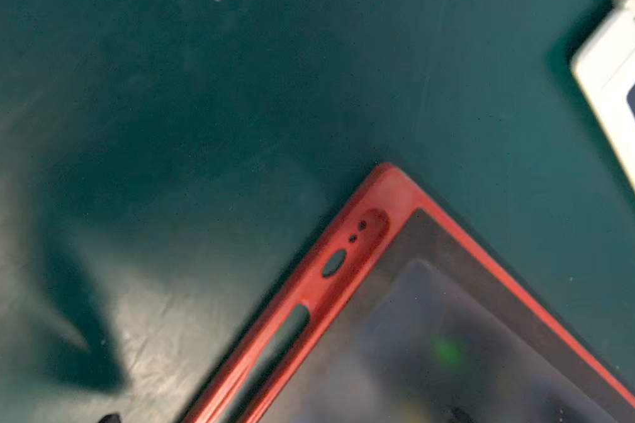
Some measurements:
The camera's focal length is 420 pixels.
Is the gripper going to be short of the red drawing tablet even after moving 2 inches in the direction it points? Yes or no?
no
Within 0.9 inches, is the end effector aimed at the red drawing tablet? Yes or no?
no
